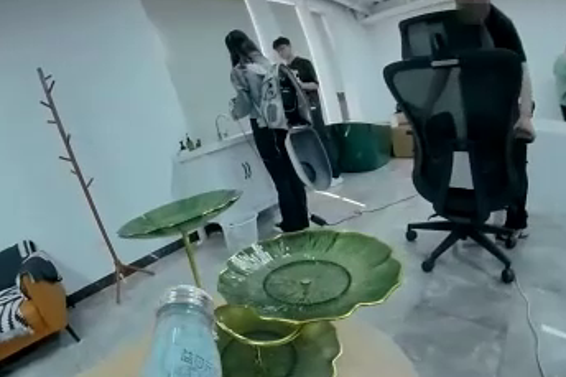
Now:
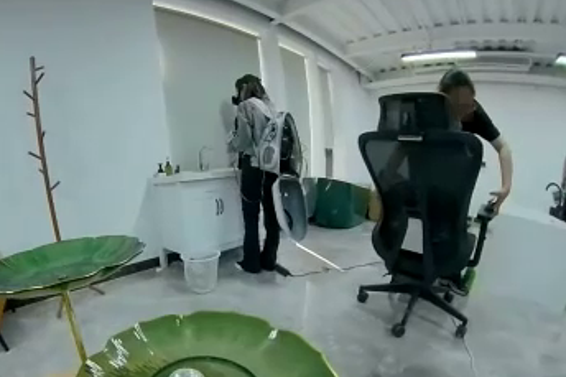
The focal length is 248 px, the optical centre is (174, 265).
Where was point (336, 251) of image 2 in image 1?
[365, 193]
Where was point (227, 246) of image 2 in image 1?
[262, 206]
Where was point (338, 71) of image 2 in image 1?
[331, 13]
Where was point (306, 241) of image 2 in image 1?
[334, 188]
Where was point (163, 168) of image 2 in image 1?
[185, 145]
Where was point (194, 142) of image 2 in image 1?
[209, 113]
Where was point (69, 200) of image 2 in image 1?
[104, 194]
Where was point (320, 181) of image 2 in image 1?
[338, 127]
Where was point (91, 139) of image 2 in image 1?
[111, 132]
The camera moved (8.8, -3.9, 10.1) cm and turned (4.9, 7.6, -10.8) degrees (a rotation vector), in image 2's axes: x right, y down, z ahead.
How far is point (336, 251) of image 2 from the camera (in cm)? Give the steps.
Same point in image 1: (365, 193)
Lens distortion: too large to triangulate
Depth ≈ 219.2 cm
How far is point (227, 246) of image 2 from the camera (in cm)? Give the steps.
Same point in image 1: (262, 206)
Lens distortion: small
Without the rotation = (262, 206) rotated by (-4.9, -7.6, 10.8) degrees = (233, 243)
Disparity in x = 233 − 227 = 6 px, too small to triangulate
Depth ≈ 205.4 cm
